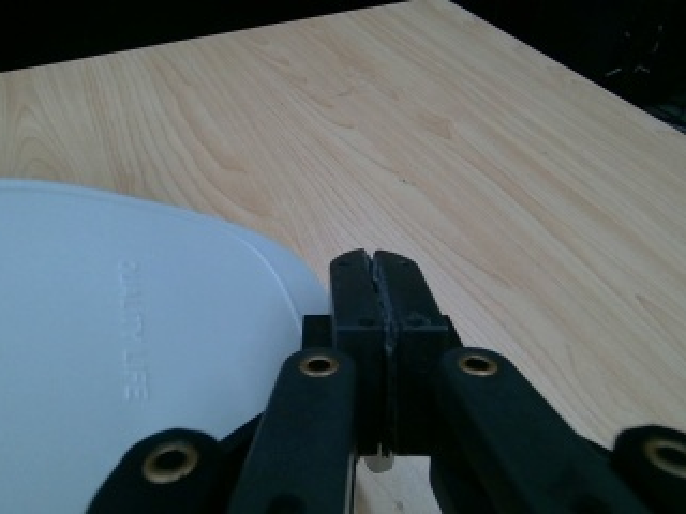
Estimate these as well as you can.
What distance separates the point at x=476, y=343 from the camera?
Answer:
Approx. 24.0 cm.
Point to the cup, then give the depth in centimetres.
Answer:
No cup in this image.
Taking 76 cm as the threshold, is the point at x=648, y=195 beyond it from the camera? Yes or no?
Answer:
No.
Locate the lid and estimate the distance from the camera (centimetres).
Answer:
x=39, y=354, 8.3 cm
